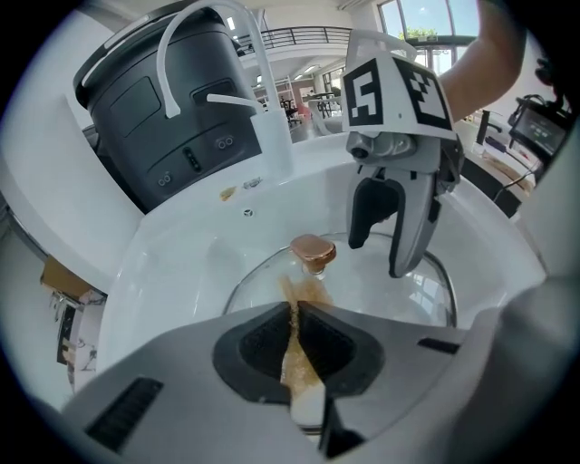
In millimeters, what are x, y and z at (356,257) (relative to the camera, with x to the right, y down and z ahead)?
(142, 59, 283)

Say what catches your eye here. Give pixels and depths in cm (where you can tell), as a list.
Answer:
- dark appliance (149, 100)
- knob (313, 249): 14.6 cm
- white faucet (274, 140): 19.7 cm

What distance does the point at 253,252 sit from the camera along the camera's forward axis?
32.2 centimetres

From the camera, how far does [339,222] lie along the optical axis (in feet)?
1.062

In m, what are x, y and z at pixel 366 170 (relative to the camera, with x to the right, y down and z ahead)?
(0.087, -0.072, 0.142)

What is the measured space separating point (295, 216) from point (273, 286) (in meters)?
0.157

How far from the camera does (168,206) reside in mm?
285

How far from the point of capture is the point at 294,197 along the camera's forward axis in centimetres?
26.4

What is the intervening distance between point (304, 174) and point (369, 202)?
131 millimetres

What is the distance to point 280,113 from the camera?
169 mm

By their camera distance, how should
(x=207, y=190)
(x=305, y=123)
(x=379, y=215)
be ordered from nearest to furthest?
(x=379, y=215) → (x=207, y=190) → (x=305, y=123)

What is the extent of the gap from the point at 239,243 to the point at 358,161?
0.280 m

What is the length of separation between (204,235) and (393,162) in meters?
0.341

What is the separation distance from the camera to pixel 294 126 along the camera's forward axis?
312.5cm

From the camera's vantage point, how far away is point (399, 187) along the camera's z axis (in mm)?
100

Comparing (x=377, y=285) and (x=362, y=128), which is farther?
(x=377, y=285)

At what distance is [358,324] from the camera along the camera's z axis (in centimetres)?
6.2

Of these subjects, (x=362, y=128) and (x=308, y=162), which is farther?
(x=308, y=162)
